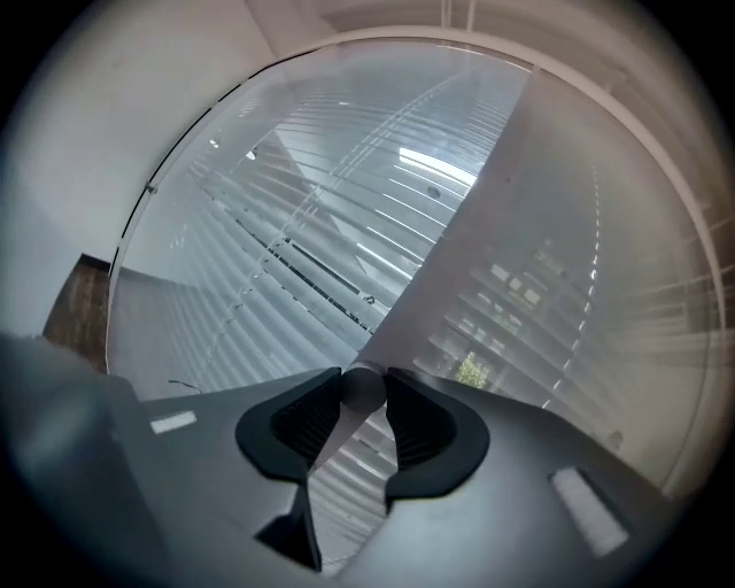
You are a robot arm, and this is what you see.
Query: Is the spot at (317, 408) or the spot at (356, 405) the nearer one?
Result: The spot at (317, 408)
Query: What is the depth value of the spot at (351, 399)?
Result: 9.6 cm
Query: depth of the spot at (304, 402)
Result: 6.4 cm
